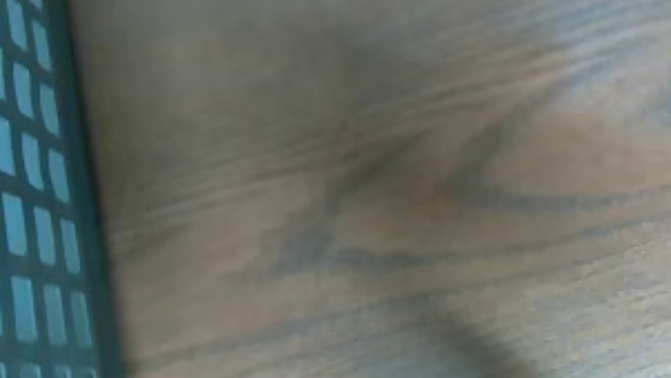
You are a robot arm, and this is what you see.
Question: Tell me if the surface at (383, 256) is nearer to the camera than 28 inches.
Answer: yes

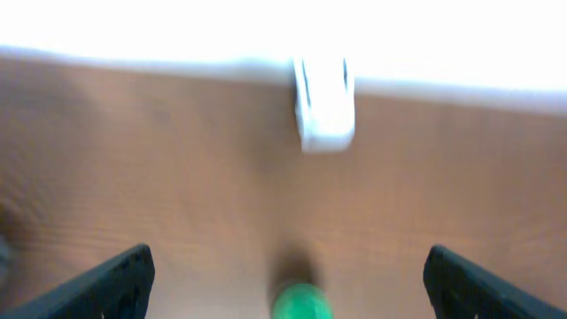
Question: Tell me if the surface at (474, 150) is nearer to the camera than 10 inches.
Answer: no

